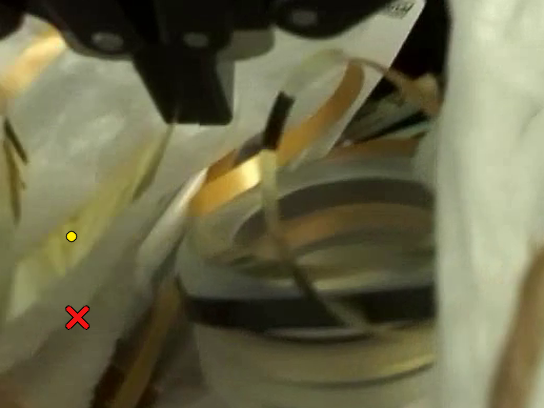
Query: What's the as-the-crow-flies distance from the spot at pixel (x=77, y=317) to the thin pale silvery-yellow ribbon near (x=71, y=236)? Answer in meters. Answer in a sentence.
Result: I'd say 0.019 m.
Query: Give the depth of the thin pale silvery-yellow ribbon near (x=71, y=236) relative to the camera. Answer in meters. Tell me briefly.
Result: Depth: 0.180 m.
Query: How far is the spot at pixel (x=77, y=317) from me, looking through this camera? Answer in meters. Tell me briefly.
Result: Close to 0.184 m.
